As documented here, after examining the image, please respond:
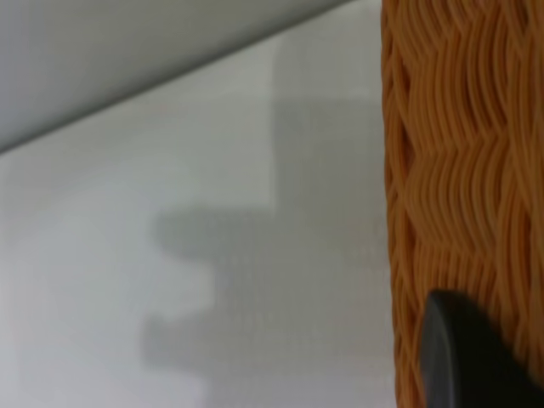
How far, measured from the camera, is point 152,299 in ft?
1.015

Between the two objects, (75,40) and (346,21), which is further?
(346,21)

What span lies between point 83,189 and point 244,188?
0.317 ft

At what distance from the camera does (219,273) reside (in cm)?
31.3

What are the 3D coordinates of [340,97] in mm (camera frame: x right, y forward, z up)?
(40, 331, 72)

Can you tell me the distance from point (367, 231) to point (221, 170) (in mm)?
98

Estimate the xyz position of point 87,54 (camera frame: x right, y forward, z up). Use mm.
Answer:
(-106, 293, 87)

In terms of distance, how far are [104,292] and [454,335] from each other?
248mm

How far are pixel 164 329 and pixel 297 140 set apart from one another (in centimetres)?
14.0

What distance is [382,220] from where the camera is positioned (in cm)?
32.0

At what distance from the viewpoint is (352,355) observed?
1.015 feet

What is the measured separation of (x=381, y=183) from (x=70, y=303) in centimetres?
20.0

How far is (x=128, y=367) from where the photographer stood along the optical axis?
0.304 metres

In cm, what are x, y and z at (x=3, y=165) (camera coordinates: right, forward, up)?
(-16.5, 31.7, 2.7)

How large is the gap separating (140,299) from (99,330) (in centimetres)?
2.9

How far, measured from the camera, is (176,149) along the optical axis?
322 millimetres

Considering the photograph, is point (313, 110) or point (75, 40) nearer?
point (75, 40)

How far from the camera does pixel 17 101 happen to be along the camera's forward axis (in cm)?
30.5

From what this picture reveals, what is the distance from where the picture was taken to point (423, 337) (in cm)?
12.8

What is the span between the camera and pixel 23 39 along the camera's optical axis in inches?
10.31
